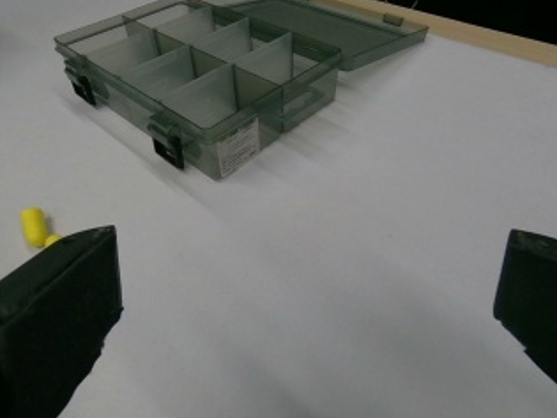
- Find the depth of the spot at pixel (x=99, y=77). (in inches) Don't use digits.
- eleven inches
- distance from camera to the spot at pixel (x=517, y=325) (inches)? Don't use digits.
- three inches
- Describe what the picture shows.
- An open, see-through grey-green box with empty compartments sits on a white surface, with small yellow pieces at the left and two dark gripper jaws at the edges.
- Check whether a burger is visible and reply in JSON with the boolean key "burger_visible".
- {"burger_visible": false}
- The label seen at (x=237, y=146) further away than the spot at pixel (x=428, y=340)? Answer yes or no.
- yes
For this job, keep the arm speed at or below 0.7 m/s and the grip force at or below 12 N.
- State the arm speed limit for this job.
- The arm speed limit is 0.7 m/s.
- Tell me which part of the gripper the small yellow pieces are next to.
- The small yellow pieces are next to the dark gripper jaw on the left.
